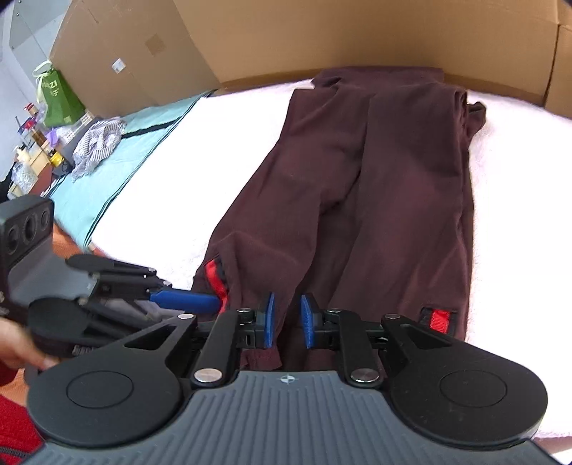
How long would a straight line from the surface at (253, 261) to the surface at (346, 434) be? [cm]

Around 14.5cm, point to point.

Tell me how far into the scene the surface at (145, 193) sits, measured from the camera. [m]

The camera is 0.388m from the surface at (145, 193).

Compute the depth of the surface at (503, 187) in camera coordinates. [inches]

Estimated at 7.4in.

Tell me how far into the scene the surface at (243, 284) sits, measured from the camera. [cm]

Approximately 17.7cm.

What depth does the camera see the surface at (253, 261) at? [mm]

Roughly 179mm from the viewpoint.

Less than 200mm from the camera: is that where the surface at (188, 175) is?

No.

